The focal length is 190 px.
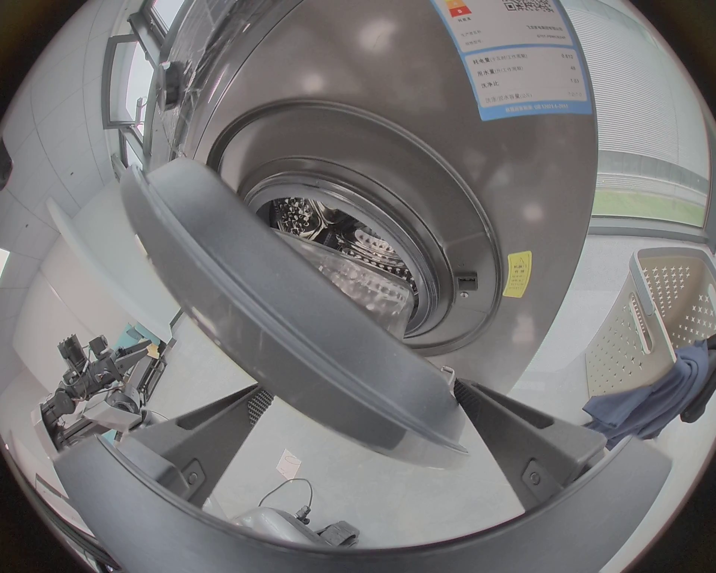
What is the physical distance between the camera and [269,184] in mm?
175

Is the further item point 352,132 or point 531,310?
point 531,310

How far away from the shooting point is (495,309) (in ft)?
0.570

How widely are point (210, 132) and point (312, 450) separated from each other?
31.66 inches

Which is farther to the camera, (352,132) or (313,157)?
(313,157)

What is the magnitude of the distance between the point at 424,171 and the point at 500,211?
0.182ft

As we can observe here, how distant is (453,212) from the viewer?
12.5cm

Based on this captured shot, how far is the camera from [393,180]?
127 mm

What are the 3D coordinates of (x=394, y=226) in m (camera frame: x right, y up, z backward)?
(0.031, 0.052, -0.161)

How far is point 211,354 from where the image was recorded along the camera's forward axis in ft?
4.206

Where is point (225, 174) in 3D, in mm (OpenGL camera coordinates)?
(-161, 136, -186)

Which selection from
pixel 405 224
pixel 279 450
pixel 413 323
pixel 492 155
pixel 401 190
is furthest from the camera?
pixel 279 450

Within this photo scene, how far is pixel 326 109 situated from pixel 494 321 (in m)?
0.247

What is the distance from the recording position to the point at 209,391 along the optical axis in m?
0.983

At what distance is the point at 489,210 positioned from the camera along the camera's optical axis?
108 millimetres

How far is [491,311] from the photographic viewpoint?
0.179 metres

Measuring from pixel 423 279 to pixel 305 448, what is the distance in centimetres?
70.3

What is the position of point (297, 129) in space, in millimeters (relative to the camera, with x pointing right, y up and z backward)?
(-45, 117, -117)

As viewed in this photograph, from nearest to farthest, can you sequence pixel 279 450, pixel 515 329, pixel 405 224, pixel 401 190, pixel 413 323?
pixel 401 190
pixel 405 224
pixel 515 329
pixel 413 323
pixel 279 450

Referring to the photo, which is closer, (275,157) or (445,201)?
(445,201)

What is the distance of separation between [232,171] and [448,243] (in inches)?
9.46

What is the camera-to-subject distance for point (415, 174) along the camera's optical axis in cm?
11.5

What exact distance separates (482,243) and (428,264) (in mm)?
55
